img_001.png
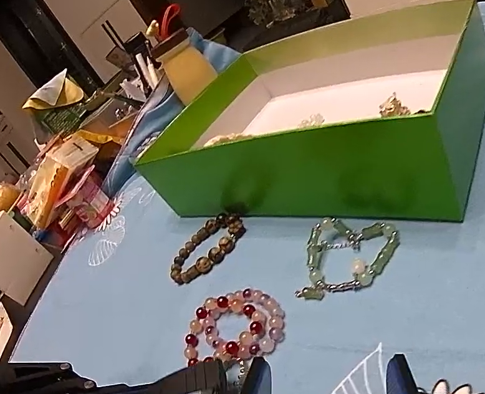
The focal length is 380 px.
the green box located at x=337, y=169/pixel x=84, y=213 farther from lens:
pixel x=84, y=213
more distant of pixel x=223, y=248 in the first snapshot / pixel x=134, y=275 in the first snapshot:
pixel x=134, y=275 in the first snapshot
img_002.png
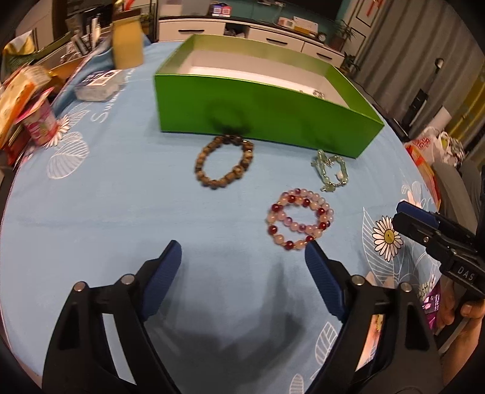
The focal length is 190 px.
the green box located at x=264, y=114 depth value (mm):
181
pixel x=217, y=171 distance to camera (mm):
181
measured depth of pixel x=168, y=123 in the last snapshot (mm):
185
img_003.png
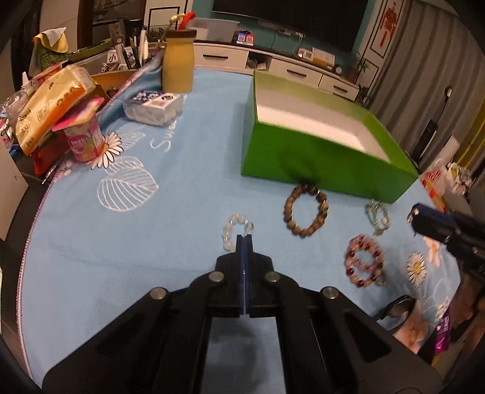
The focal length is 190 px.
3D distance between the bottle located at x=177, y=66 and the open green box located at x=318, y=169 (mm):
318
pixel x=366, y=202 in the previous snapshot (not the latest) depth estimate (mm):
203
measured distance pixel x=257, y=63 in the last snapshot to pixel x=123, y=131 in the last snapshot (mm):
1837
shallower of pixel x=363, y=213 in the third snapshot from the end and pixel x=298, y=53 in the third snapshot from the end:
pixel x=363, y=213 in the third snapshot from the end
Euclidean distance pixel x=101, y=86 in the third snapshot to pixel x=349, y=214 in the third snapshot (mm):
500
